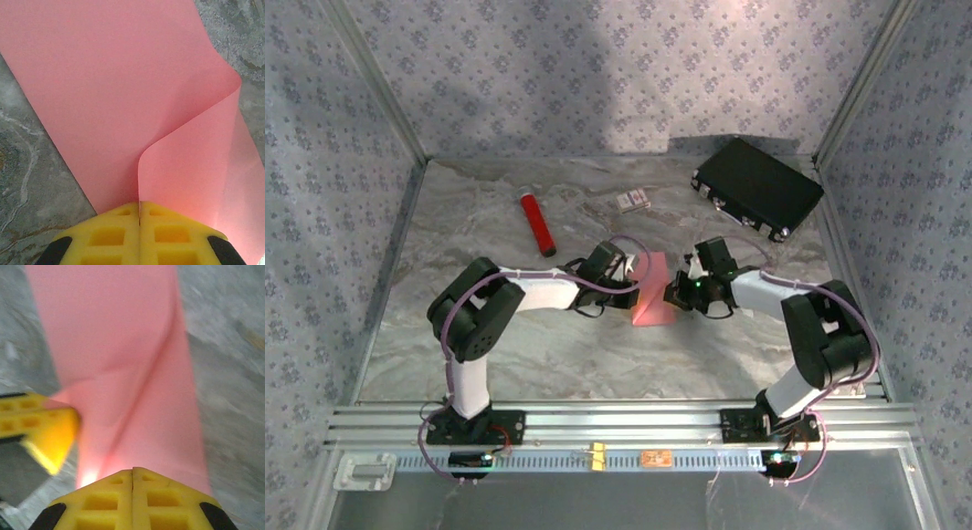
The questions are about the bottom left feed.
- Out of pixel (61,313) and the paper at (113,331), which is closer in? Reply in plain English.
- Pretty sure it's the paper at (113,331).
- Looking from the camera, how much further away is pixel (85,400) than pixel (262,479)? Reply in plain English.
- Around 2.3 inches deeper.
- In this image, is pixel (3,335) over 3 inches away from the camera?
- Yes
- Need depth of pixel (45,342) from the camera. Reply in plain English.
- I'd estimate 6.0 inches.
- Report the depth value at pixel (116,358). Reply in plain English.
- I'd say 4.4 inches.
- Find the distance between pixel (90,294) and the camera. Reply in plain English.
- It's about 4.4 inches away.
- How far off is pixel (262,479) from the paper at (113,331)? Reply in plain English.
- Around 3.6 inches, point to point.
